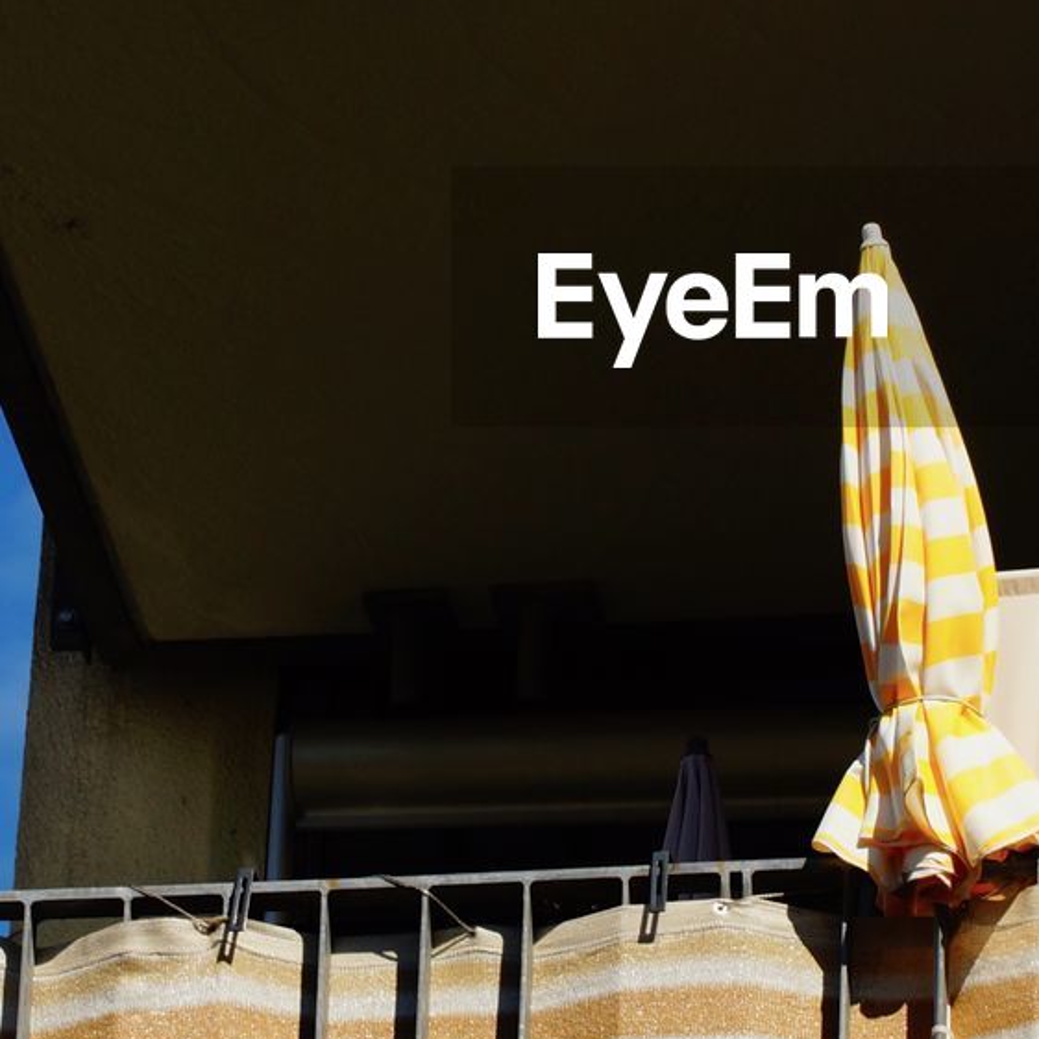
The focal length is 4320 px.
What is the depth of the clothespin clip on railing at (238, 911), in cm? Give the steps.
Endpoints: (244, 869), (226, 965)
Real size ≈ 25.2 cm
Size in pixels = √((244 − 226)² + (965 − 869)²) = 98 px
Distance = focal length × real size / size in pixels = 4320 × 25.2 / 98 = 1110.9 cm
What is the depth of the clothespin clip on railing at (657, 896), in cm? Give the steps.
Endpoints: (663, 850), (650, 943)
Real size ≈ 23.8 cm
Size in pixels = √((663 − 650)² + (943 − 850)²) = 94 px
Distance = focal length × real size / size in pixels = 4320 × 23.8 / 94 = 1093.8 cm
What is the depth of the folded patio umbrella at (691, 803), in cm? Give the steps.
Endpoints: (691, 743), (700, 863)
Real size ≈ 36.5 cm
Size in pixels = √((700 − 691)² + (863 − 743)²) = 120 px
Distance = focal length × real size / size in pixels = 4320 × 36.5 / 120 = 1314.0 cm
